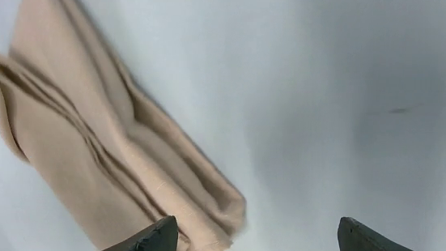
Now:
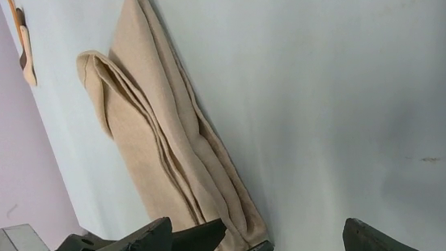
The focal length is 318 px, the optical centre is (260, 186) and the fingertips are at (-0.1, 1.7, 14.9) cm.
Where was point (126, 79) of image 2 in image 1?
[34, 78]
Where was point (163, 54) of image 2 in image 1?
[83, 35]
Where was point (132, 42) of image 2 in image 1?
[40, 31]
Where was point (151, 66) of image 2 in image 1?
[69, 53]
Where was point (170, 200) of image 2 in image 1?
[116, 208]
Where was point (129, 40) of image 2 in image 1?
[36, 29]
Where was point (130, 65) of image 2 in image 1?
[38, 58]
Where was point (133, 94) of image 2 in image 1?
[45, 93]
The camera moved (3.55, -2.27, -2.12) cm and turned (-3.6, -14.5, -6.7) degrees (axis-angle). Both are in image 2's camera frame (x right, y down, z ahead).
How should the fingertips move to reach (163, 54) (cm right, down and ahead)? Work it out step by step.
Same point in image 1: (83, 35)
Lens distortion: small
Without the rotation = (83, 35) rotated by (3.6, 14.5, 6.7) degrees = (191, 11)
Shift in y = 11 − 54 = -43 px
Pixels from centre = 11 − 186 = -175 px
Depth = (focal length × move down − pixels from centre × move ahead) ÷ shift = (318 × (-2.27) − (-175) × (-2.12)) ÷ (-43) = (-721.86 − 371) ÷ (-43) = -1092.86 ÷ (-43) = 25.4 cm
Right of the camera = (x − centre x) × depth ÷ focal length = (163 − 260) × 25.4 ÷ 318 = -7.7 cm
Down from the camera = (y − centre y) × depth ÷ focal length = (54 − 186) × 25.4 ÷ 318 = -10.5 cm
Offset = (right, down, depth) − fingertips = (-7.7, -10.5, 25.4) − (-0.1, 1.7, 14.9) = (-7.6, -12.2, 10.5) cm
Between the fingers? no
